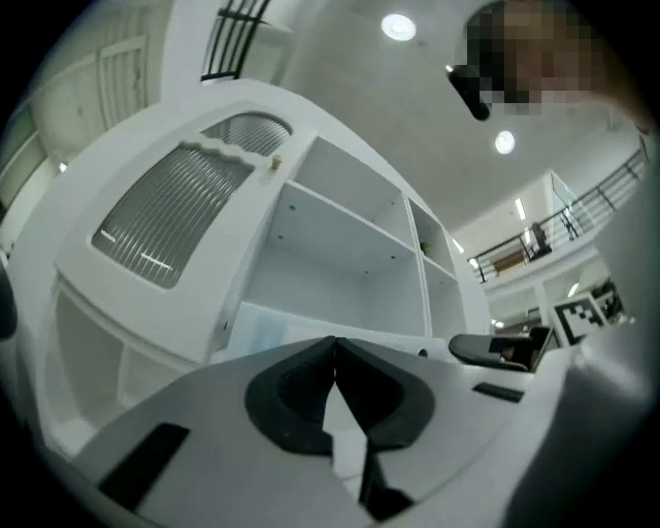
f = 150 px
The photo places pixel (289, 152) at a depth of 12.1 in.
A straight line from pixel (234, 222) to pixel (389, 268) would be 17.7 in long.
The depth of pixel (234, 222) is 7.4 in.
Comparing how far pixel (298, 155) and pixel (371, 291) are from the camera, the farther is pixel (371, 291).
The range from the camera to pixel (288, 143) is 12.5 in.
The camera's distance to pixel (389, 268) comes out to 19.4 in.
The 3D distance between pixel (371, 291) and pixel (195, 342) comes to 19.8 in.
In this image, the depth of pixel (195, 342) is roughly 4.6 in.
